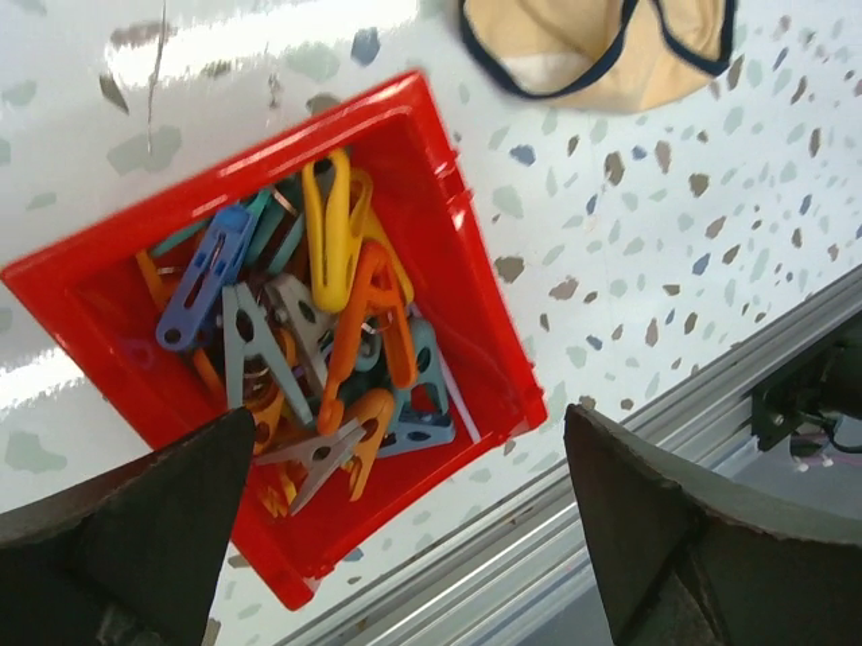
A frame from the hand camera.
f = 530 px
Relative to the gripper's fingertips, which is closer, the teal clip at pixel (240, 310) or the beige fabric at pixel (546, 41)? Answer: The teal clip.
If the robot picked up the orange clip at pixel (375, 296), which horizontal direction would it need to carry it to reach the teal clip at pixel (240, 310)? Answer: Left.
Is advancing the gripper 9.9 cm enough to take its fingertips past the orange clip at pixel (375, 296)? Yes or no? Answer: Yes.
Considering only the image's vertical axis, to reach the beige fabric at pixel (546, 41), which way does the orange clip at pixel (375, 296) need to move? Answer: Up.
